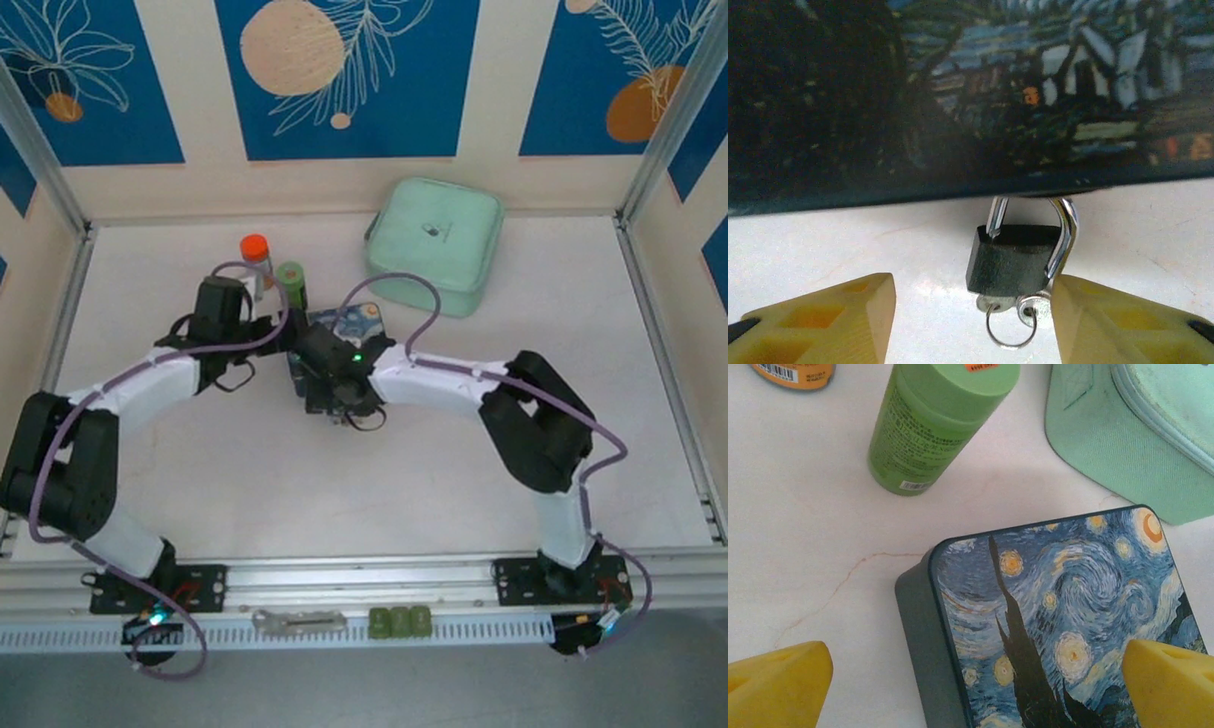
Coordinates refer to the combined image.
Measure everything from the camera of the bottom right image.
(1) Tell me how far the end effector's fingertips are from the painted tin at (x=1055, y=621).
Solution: About 64 millimeters
